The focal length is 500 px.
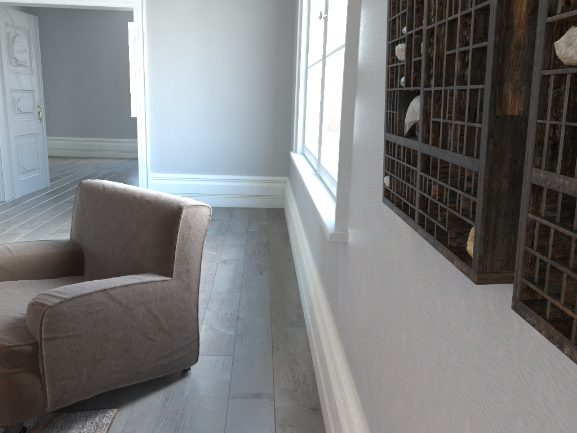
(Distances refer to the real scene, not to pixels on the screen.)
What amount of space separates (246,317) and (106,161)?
691cm

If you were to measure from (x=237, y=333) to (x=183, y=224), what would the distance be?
0.87 m

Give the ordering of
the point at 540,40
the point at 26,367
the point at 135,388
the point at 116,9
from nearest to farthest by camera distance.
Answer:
the point at 540,40 → the point at 26,367 → the point at 135,388 → the point at 116,9

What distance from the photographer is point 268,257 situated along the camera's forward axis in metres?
3.91

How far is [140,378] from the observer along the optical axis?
199 cm

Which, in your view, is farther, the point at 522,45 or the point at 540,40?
the point at 522,45

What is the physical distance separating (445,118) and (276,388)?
1755mm

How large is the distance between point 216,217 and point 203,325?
97.2 inches

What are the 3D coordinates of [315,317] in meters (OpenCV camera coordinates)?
(0.13, 0.48, 2.30)

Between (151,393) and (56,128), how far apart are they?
842 centimetres

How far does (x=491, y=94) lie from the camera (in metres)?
0.53

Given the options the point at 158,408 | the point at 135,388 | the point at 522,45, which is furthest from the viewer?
the point at 135,388

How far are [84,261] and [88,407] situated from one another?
0.71 metres

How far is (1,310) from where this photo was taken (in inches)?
70.7

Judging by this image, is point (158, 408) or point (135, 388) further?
point (135, 388)

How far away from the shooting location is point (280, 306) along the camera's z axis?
3.01 m

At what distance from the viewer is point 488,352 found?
668 mm

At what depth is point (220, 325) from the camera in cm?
274

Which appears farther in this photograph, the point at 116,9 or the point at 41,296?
the point at 116,9

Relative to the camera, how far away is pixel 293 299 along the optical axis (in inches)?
123

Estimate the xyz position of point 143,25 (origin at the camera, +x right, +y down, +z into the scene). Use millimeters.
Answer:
(-1496, -1933, 5152)

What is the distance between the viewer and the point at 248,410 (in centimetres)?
201

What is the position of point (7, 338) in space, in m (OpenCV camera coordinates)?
(-0.91, 0.41, 1.62)
